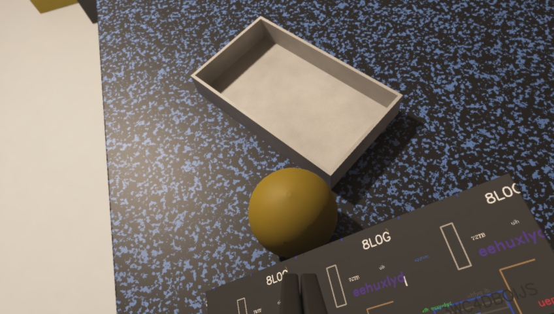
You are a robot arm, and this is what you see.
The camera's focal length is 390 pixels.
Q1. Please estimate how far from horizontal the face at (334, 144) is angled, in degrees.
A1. 0

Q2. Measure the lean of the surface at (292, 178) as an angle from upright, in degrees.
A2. 66

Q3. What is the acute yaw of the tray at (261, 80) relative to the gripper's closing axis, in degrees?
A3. 43

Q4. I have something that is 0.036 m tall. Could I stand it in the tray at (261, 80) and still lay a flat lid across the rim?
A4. No.

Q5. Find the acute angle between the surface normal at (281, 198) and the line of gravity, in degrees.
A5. 9

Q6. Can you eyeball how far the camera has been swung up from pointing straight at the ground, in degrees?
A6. 30

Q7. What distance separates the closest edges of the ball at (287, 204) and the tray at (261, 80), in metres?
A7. 0.011

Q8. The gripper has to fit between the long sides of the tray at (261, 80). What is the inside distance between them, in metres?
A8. 0.094

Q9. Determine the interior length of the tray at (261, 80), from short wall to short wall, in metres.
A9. 0.166

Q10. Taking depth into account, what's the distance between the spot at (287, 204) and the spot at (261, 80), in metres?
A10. 0.176

